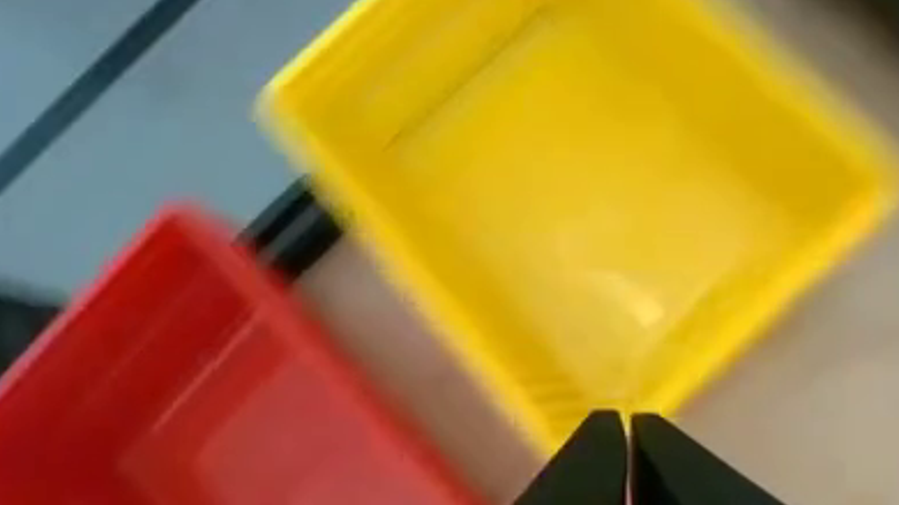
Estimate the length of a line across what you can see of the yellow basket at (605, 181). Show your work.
Physical size ≈ 11.3 cm
Opposite edges: (416, 299), (726, 12)
Apparent size = √((726 − 416)² + (299 − 12)²) = 422 px
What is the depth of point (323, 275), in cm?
28.5
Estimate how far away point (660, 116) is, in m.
0.263
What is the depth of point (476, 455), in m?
0.259
